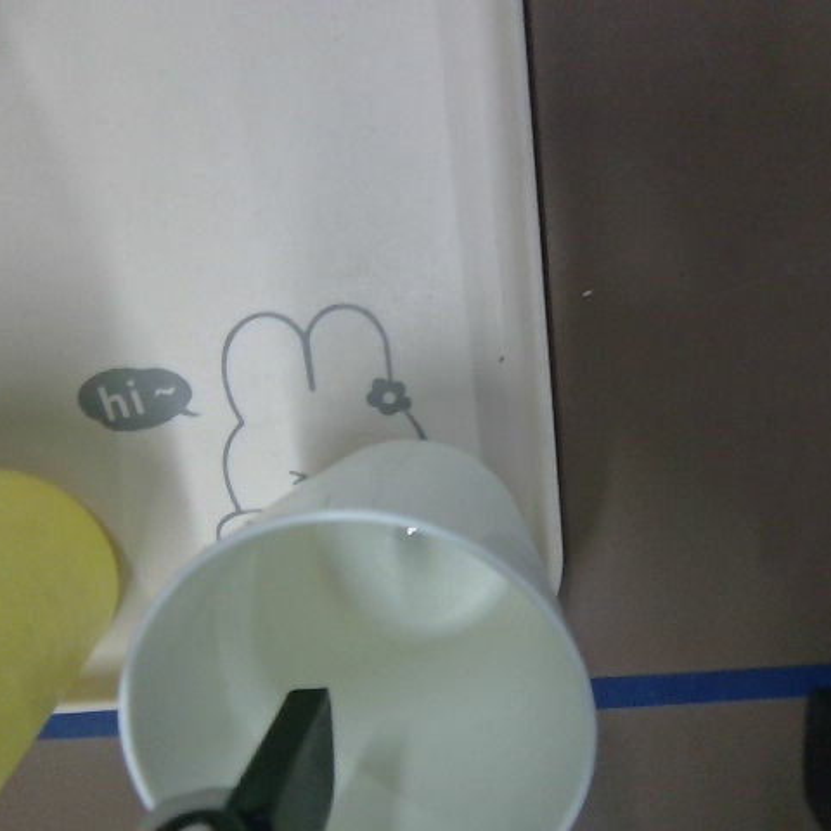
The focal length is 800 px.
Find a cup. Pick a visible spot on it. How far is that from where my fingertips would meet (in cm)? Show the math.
Where the fingertips would meet: pixel (577, 706), depth ≈ 16.0 cm
Cup: pixel (390, 587), depth ≈ 21.4 cm
Forward = object depth − fingertip depth = 21.4 − 16.0 = 5.4 cm
Right of the fingertips ≈ -4.6 cm
Down from the fingertips ≈ -1.2 cm
Total distance = √(forward² + right² + down²) = √(5.4² + (-4.6)² + (-1.2)²) = 7.2 cm
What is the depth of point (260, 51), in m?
0.18
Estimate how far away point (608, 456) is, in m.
0.21
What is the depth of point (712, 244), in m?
0.20
